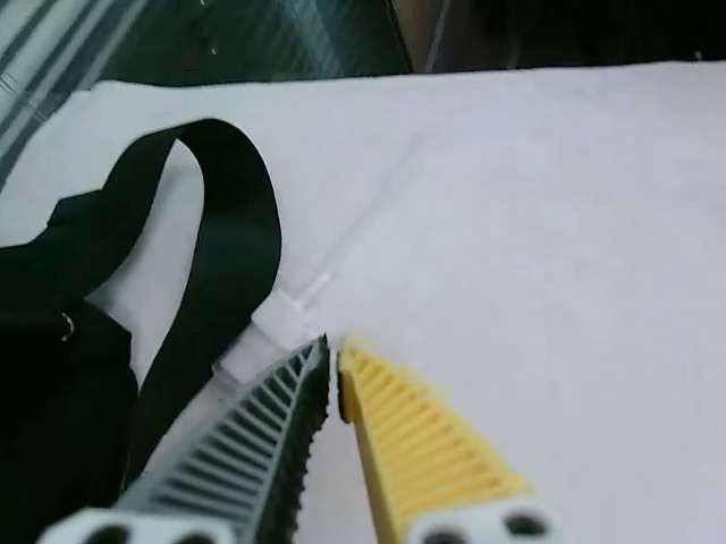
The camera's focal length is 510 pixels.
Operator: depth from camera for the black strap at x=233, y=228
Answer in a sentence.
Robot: The scene depth at the black strap at x=233, y=228 is 231 mm.
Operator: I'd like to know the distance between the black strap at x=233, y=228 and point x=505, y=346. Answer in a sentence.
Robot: From the black strap at x=233, y=228 to point x=505, y=346 it is 129 mm.
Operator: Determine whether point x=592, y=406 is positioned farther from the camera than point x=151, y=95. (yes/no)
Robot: no
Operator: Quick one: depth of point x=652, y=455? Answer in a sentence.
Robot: Point x=652, y=455 appears at a camera distance of 152 mm.
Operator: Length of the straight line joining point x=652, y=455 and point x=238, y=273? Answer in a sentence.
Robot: Taking depth into account, point x=652, y=455 and point x=238, y=273 are 164 mm apart.
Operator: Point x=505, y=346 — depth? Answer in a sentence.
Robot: Seen from the camera, point x=505, y=346 lies at a depth of 180 mm.
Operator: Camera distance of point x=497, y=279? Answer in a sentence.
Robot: From the lens, point x=497, y=279 is about 192 mm away.
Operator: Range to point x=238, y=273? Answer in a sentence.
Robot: The distance between the camera and point x=238, y=273 comes out to 220 mm.
